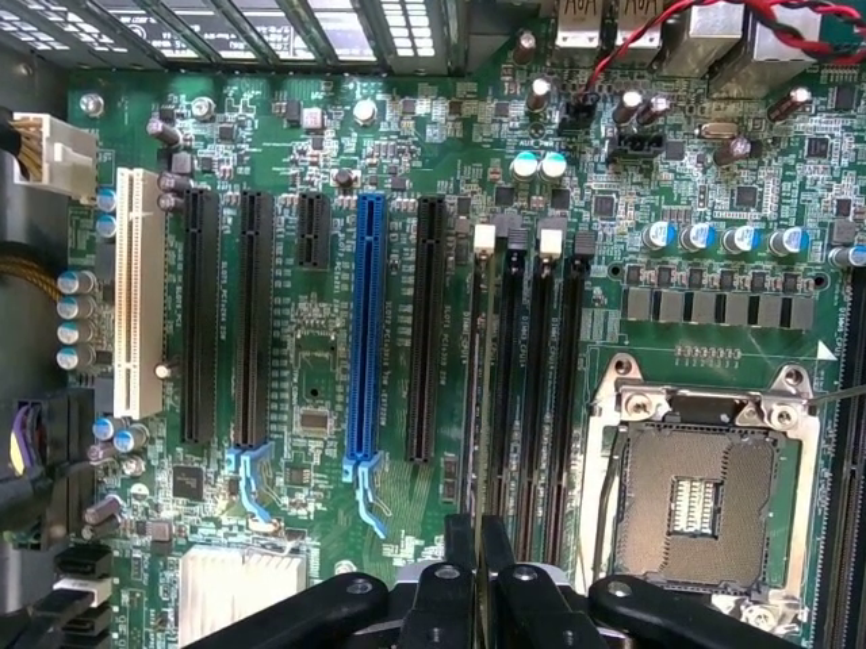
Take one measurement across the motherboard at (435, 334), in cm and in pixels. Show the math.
Real size ~ 27.1 cm
Edge pixels: (64, 335), (846, 333)
Apparent size = sqrt((846 - 64)**2 + (335 - 333)**2) = 782 px
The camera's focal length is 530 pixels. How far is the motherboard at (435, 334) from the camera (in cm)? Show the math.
Depth = focal length * real size / apparent size = 530 * 27.1 / 782 = 18.4 cm
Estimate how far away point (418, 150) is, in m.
0.184
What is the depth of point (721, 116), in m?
0.175
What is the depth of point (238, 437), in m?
0.186
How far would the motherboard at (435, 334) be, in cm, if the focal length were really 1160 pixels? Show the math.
Depth = focal length * real size / apparent size = 1160 * 27.1 / 782 = 40.2 cm
